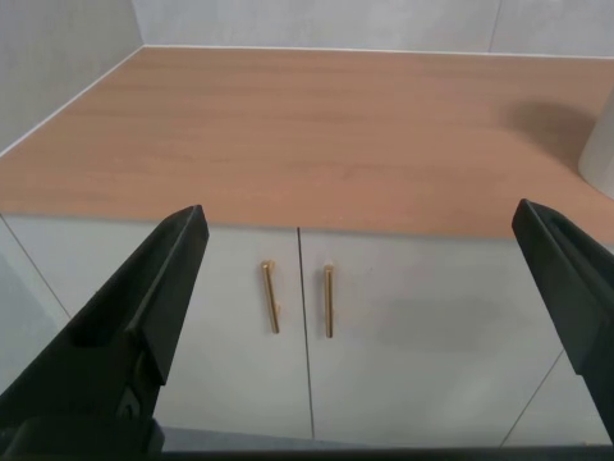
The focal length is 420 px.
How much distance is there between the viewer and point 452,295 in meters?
0.57

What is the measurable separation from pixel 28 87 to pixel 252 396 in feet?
2.27

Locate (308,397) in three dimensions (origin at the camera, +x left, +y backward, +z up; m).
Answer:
(-0.006, -0.847, -0.342)

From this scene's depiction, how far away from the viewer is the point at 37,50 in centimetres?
69.7

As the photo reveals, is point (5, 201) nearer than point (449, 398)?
Yes

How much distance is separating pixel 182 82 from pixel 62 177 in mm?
354

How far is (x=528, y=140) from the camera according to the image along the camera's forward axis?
0.63 m

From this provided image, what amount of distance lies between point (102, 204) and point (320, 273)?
0.29 metres

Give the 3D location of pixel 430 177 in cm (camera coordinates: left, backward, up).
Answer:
(-16.8, -55.3, 7.2)

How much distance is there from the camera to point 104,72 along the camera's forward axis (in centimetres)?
86.4

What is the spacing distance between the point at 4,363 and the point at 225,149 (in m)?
0.48

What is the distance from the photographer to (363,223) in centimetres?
48.8

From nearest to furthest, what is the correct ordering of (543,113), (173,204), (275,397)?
1. (173,204)
2. (543,113)
3. (275,397)

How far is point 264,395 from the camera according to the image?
0.86m

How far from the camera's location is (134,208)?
20.68 inches

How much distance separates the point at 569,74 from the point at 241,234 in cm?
77.6

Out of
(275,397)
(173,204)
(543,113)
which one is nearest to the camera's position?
(173,204)

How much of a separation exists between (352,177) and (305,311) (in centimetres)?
22.1

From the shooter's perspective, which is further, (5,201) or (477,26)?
(477,26)

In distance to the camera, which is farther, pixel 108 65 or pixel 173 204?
pixel 108 65

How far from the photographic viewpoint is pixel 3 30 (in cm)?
63.4

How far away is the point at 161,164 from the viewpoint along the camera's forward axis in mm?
599

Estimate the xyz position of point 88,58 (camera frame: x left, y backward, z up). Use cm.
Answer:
(41.5, -81.5, 32.9)
